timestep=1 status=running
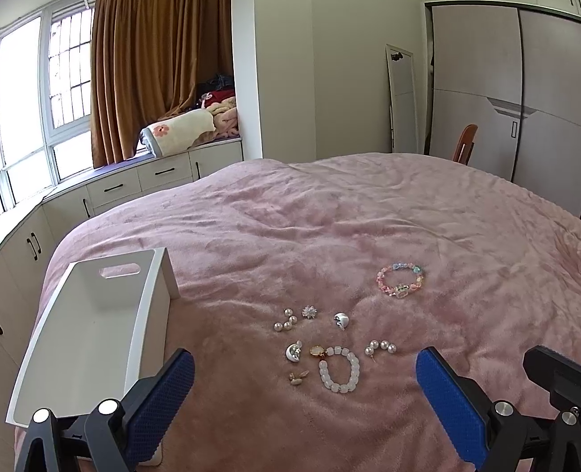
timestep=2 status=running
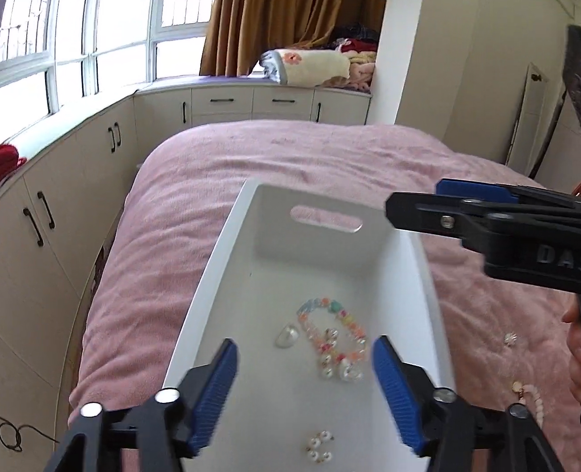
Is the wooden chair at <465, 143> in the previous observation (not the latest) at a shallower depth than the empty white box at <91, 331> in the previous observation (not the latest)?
No
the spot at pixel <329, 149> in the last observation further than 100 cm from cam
No
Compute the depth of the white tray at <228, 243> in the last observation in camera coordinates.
21 cm
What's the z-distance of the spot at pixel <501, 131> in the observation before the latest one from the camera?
166 cm
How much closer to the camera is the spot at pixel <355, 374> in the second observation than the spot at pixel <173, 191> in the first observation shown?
61 cm
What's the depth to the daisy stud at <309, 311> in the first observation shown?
39 cm
